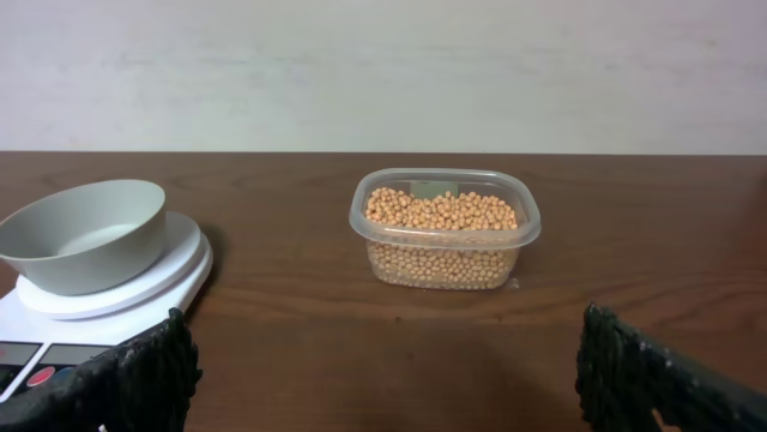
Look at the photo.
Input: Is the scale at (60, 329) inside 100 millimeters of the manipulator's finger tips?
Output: no
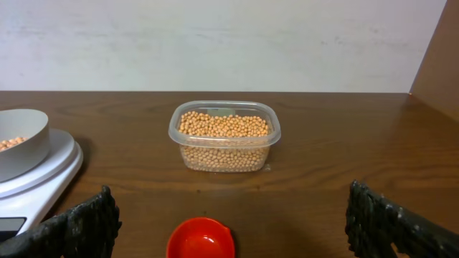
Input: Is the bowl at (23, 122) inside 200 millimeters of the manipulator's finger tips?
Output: no
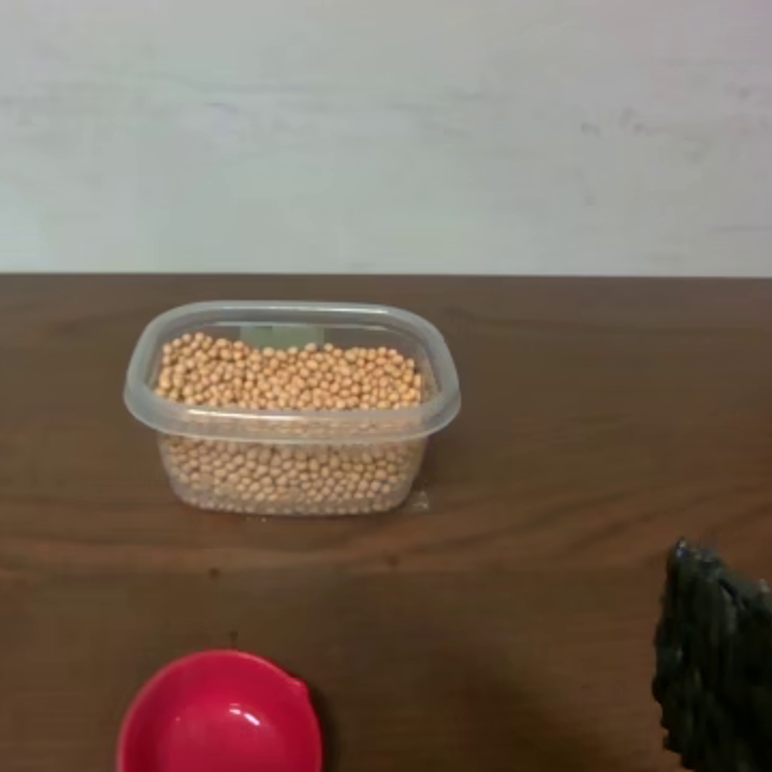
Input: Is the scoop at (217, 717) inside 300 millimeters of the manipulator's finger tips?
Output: yes
